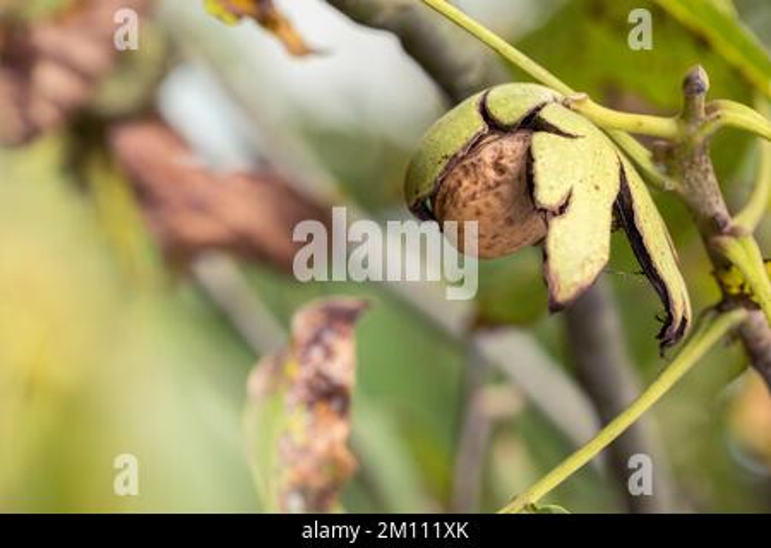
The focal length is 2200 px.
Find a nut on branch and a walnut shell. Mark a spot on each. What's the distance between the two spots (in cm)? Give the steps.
Nut on branch: pixel (543, 194), depth ≈ 57.3 cm
Walnut shell: pixel (492, 196), depth ≈ 59.5 cm
Offset in the image plane ≈ 1.2 cm
Depth offset = 59.5 - 57.3 = 2.2 cm
Straight-line distance = sqrt(offset in the image plane^2 + depth offset^2) = sqrt(1.2^2 + 2.2^2) = 2.5 cm
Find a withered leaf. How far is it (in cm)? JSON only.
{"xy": [208, 199], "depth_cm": 92.5}
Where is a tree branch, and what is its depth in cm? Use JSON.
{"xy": [615, 391], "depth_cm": 78.6}
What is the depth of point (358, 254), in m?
0.94
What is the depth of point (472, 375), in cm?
99.6
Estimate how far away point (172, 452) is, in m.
1.05
